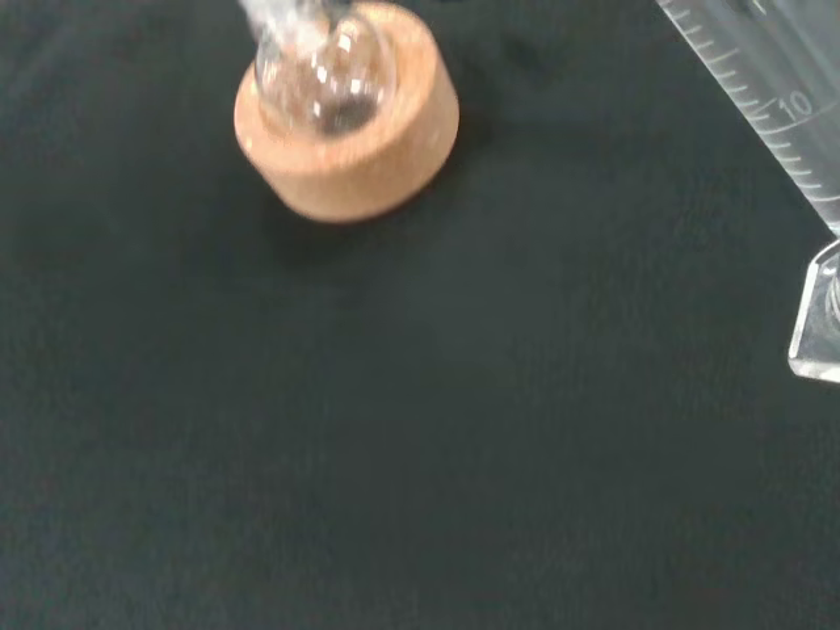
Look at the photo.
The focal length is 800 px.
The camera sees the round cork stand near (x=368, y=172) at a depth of 277mm.
